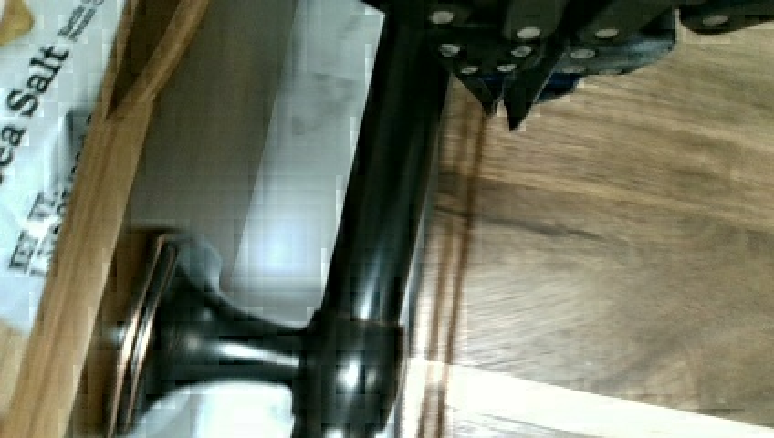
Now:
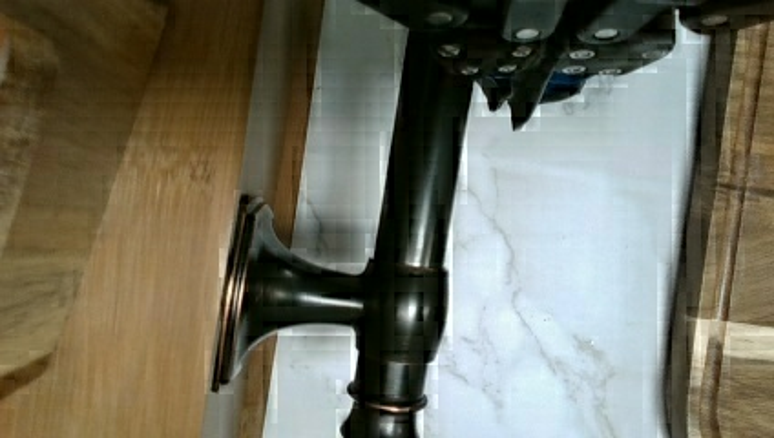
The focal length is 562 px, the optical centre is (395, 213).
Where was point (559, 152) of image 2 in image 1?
[287, 171]
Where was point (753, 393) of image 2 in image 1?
out of view
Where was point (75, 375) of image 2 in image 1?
out of view
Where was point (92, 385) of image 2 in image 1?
out of view
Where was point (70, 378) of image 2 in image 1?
out of view
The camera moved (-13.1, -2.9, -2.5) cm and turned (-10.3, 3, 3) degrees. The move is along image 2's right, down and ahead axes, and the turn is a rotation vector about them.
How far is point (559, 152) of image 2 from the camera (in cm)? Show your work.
Match in image 1: (287, 171)
Lens distortion: small
Corrected for the turn = (287, 171) rotated by (10.3, -3, -3) degrees = (248, 73)
Parallax in x = 248 - 559 = -311 px
Pixels from centre = 248 - 395 = -147 px
Depth = (focal length · move right - pixels from centre · move ahead) / parallax = (562 · (-13.1) - (-147) · (-2.5)) / (-311) = (-7362.2 - 367.5) / (-311) = -7729.7 / (-311) = 24.9 cm
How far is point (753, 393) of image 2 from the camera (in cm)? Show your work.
Match in image 1: out of view, so can't triangulate
Depth ≈ 24.1 cm
